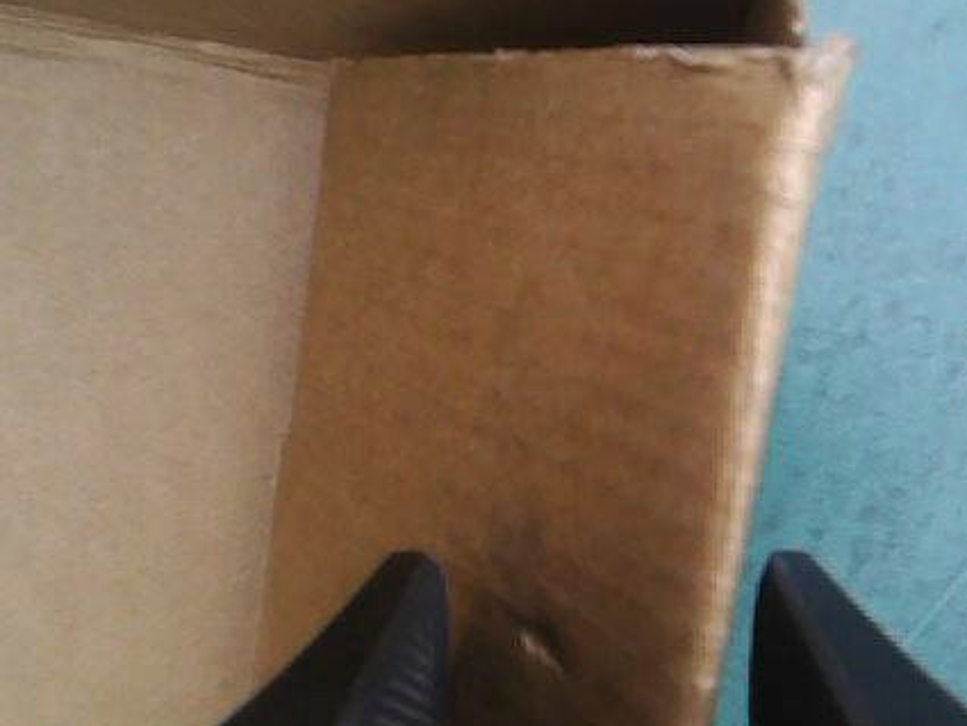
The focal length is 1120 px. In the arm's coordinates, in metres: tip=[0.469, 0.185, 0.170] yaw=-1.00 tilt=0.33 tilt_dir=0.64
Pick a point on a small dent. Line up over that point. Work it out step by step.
Small dent: pixel (533, 645)
Going straight down, the gripper lands at: (593, 634)
Offset right in the picture ≈ -0.007 m
Offset up in the picture ≈ 0.001 m
Picture right, in the arm's axes = (cos(yaw), sin(yaw)) = (cos(-1.00), sin(-1.00)) = (0.540, -0.841)
Picture up, in the arm's axes = (-sin(yaw), cos(yaw)) = (0.841, 0.540)
Move = offset right × picture right + offset up × picture up = -0.007 × (0.540, -0.841) + 0.001 × (0.841, 0.540) = (-0.003, 0.006) m
Goal = tip + move = (0.469, 0.185) + (-0.003, 0.006) = (0.466, 0.191) m
Distance to move = √((-0.003)² + 0.006²) = 0.007 m
Lined up already (within 0.02 m)? 0.007 < 0.02, so yes
